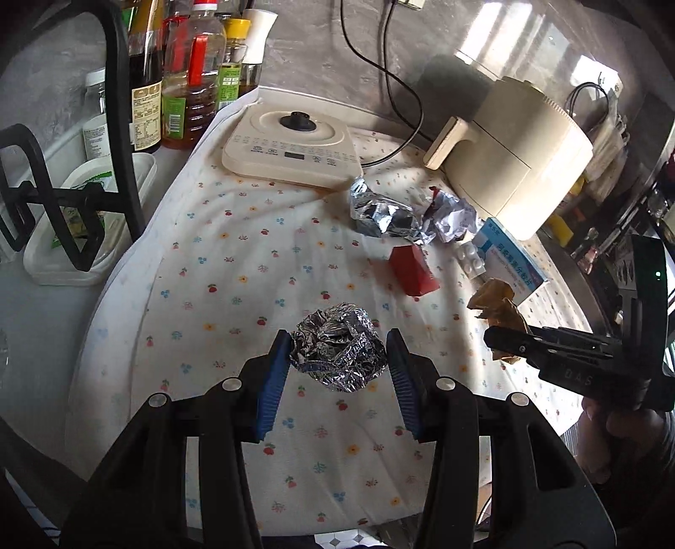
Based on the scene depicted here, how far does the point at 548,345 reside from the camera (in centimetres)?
12.7

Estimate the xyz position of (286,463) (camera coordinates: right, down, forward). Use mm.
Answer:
(-30, 114, 120)

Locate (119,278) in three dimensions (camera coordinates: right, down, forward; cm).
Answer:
(-13.9, 0.5, 12.2)

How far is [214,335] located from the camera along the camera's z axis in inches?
6.14

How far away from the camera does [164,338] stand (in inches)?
5.52

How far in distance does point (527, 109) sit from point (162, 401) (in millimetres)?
482

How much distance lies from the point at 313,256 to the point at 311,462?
0.164 metres

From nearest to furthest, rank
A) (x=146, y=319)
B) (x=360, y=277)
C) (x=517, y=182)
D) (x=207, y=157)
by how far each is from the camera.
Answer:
(x=146, y=319) → (x=360, y=277) → (x=207, y=157) → (x=517, y=182)

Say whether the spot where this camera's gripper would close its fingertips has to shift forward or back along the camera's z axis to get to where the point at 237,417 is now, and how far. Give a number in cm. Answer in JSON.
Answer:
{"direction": "back", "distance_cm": 6.7}

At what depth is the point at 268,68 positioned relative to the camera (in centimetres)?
36.4

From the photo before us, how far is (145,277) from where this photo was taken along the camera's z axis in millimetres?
151

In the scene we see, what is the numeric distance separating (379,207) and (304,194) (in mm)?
83

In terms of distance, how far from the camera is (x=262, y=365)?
3.37 inches

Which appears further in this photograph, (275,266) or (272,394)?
(275,266)

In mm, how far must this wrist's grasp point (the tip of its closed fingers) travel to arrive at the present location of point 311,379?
50

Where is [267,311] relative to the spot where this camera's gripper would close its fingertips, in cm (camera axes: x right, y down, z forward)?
(-5.0, -0.6, 5.1)

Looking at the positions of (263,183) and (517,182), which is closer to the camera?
(263,183)

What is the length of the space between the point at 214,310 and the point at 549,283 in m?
0.522

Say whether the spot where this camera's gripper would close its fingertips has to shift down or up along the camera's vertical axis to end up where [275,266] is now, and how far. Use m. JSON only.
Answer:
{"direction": "up", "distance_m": 0.038}

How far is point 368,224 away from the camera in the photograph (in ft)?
0.858

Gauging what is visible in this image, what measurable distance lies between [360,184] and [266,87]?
12.74 inches

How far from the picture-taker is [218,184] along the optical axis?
0.248 m

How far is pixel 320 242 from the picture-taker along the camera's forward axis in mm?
241

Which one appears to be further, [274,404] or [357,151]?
[357,151]

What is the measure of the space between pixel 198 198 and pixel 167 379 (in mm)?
177

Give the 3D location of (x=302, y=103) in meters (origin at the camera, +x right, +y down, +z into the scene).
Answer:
(-0.067, -0.319, 0.420)

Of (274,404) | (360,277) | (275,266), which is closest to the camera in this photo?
(274,404)
